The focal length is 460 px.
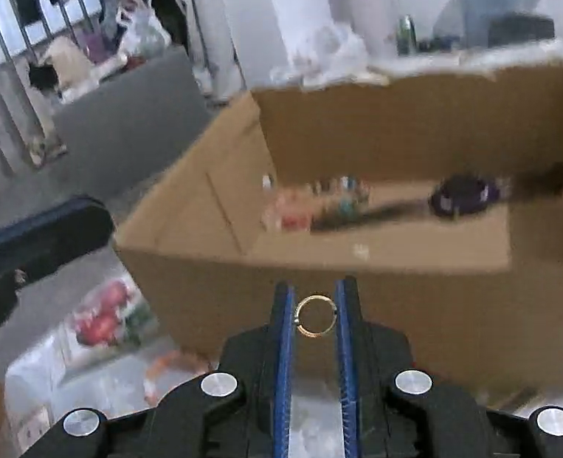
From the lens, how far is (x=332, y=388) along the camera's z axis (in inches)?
9.65

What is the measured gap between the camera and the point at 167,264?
22.7 centimetres

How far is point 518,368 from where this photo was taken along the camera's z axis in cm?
18.4

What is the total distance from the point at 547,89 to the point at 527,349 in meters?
0.198

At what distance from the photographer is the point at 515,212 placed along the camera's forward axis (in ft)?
1.001

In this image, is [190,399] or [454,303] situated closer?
[190,399]

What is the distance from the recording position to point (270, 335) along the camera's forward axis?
0.095 m

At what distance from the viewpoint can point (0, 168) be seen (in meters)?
2.116

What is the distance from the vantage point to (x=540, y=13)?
155.9 centimetres

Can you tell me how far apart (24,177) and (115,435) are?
97.77 inches

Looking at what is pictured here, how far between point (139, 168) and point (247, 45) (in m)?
0.697

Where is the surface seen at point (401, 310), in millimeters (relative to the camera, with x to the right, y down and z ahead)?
(49, 34, 181)

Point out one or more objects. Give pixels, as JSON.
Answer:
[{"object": "small gold ring", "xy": [313, 315]}, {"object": "open cardboard box", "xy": [384, 313]}]

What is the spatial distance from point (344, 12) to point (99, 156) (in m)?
1.250

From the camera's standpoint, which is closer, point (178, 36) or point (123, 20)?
point (123, 20)

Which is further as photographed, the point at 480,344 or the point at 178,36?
the point at 178,36

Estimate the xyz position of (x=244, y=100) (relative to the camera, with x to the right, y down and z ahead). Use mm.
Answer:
(-32, -106, 368)

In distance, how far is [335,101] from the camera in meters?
0.348
